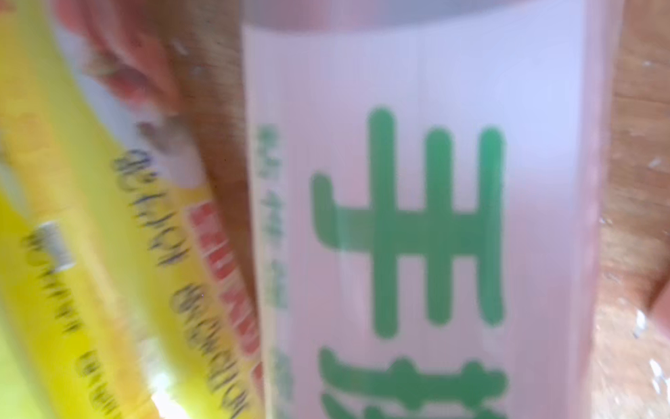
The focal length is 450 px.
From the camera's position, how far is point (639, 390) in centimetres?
15.4

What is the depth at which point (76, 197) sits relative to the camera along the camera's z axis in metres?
0.124

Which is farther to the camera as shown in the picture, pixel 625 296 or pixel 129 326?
pixel 625 296

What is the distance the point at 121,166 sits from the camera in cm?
12.6

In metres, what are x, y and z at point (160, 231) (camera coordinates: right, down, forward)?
(-0.043, 0.006, 0.128)

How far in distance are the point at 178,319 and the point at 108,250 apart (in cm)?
2.3

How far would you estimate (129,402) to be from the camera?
0.128 m

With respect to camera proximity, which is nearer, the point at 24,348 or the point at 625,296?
the point at 24,348

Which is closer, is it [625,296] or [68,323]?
[68,323]

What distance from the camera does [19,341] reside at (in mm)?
128

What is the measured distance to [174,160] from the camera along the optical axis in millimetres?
136

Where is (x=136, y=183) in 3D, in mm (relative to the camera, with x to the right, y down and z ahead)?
(-48, -6, 127)

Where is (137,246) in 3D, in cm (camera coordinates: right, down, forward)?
(-4.8, 0.9, 12.6)

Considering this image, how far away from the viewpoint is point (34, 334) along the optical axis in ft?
0.419

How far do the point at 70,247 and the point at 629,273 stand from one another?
0.173 m

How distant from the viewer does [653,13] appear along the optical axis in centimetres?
13.7

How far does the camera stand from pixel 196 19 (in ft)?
0.494

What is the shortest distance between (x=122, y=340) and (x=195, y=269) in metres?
0.023

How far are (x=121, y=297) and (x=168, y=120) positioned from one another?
46 mm

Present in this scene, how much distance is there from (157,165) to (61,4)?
3.8 cm
